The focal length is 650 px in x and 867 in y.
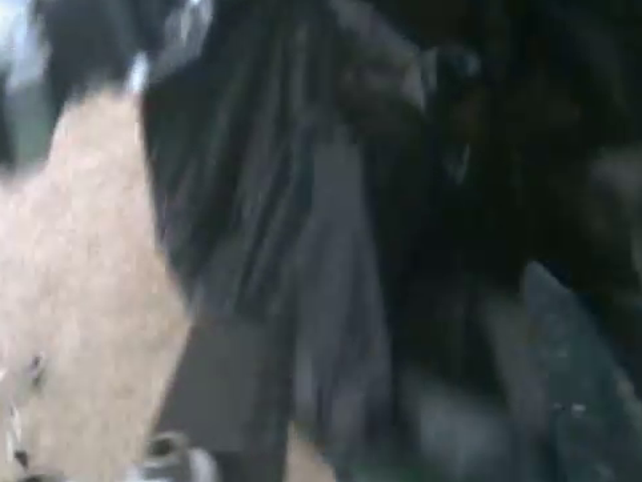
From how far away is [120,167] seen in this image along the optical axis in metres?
0.93

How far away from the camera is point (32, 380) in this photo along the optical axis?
794 mm

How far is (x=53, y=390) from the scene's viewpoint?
0.77 meters

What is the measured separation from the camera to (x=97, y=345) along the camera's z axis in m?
0.78

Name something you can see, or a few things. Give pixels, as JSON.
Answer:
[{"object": "bag", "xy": [517, 156]}]

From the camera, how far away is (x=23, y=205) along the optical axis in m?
0.98

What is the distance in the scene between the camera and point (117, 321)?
2.572ft

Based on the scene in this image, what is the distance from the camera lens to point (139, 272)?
81.1cm

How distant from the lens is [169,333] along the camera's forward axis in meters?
0.74
